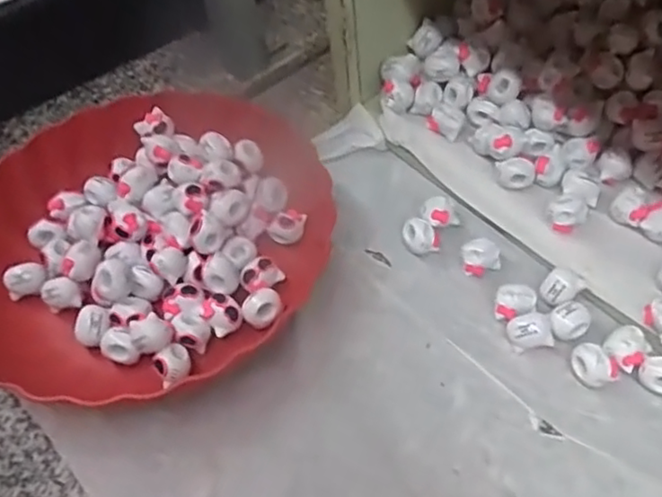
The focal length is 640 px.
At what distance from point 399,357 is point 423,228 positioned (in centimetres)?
9.0

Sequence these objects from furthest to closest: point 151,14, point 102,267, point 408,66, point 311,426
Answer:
point 151,14 → point 408,66 → point 102,267 → point 311,426

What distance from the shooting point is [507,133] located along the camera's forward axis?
0.432m

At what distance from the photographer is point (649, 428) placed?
1.160 ft

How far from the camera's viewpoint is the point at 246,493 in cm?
35.4

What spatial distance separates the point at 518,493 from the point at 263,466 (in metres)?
0.143

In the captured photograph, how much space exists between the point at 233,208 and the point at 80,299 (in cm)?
11.8

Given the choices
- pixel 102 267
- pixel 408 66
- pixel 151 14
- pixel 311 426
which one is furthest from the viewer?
pixel 151 14

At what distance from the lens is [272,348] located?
39.8 centimetres

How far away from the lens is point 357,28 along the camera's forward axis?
18.29 inches

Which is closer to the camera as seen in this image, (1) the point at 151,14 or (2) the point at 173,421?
(2) the point at 173,421

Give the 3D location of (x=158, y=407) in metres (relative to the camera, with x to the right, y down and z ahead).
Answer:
(-0.106, 0.098, 0.393)

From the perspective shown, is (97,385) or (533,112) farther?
(533,112)

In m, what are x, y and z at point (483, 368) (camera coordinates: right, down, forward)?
(0.093, 0.074, 0.382)

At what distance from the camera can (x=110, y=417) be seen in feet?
1.285

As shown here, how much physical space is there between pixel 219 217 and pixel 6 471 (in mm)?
197

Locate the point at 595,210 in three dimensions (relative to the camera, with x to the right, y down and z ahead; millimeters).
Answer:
(177, -25, 420)

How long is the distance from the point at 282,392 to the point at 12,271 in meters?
0.207

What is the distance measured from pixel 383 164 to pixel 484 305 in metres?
0.145

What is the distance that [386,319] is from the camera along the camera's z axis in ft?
1.346

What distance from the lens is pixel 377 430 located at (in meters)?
0.366

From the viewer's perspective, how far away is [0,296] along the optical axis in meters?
0.427

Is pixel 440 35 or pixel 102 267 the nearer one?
pixel 102 267
